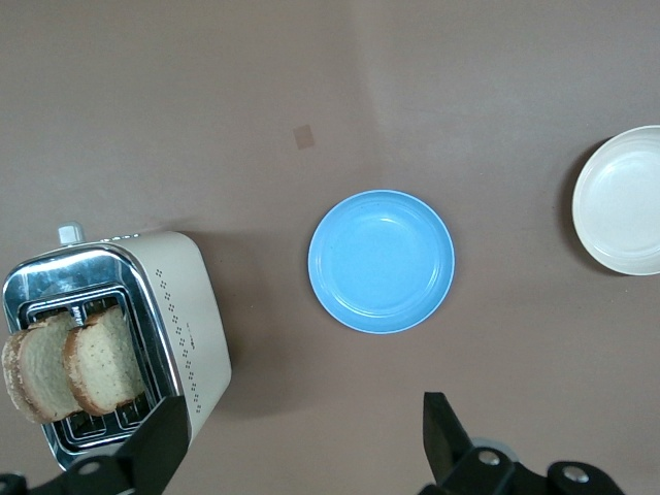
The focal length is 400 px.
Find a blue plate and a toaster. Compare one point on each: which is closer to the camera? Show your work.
Blue plate: pixel (382, 250), depth ~ 55.8 cm
Toaster: pixel (152, 275), depth ~ 41.1 cm
Depths: 41.1 < 55.8
Closer to the camera: toaster
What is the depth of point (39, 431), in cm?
60.9
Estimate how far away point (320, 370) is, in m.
0.59
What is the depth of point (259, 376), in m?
0.59
